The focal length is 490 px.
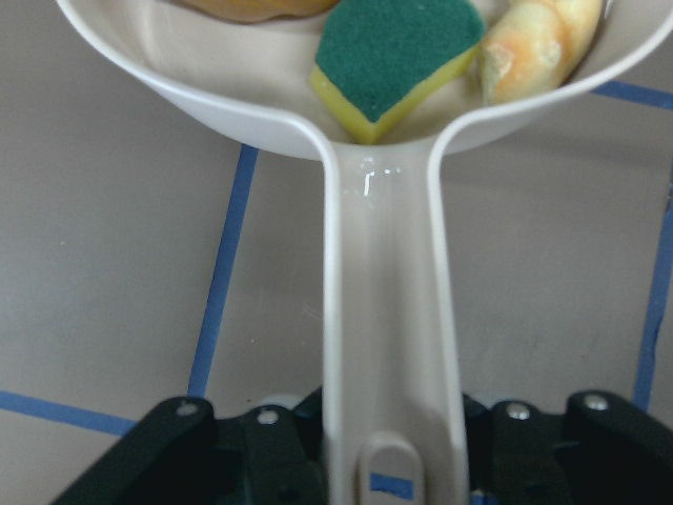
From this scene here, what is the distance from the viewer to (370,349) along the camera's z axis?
133 millimetres

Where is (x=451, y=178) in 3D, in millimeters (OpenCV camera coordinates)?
(60, -41, 275)

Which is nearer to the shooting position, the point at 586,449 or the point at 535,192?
the point at 586,449

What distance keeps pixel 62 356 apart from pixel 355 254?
0.692 feet

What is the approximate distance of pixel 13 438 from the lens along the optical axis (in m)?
0.26

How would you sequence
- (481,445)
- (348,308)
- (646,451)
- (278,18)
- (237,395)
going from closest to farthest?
(646,451), (481,445), (348,308), (278,18), (237,395)

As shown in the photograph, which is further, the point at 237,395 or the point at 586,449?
the point at 237,395

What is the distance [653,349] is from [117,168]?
0.31 metres

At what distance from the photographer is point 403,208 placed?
13.9 centimetres

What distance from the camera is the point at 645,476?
0.09m

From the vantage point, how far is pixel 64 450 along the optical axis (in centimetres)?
26.3

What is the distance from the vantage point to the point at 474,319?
26.9cm

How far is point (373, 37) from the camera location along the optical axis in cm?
18.3

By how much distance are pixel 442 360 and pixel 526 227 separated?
175 millimetres

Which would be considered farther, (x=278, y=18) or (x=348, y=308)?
(x=278, y=18)

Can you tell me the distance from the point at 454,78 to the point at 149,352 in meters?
0.21

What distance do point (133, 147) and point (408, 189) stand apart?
0.20m

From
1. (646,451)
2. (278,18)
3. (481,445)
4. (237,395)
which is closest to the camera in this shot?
(646,451)

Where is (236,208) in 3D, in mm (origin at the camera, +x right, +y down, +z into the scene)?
(-61, -24, 274)

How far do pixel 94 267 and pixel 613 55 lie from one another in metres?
0.26

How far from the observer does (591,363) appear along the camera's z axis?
26.8 cm

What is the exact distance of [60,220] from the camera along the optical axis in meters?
0.27

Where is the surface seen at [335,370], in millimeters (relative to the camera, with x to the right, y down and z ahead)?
(-2, 28, 116)
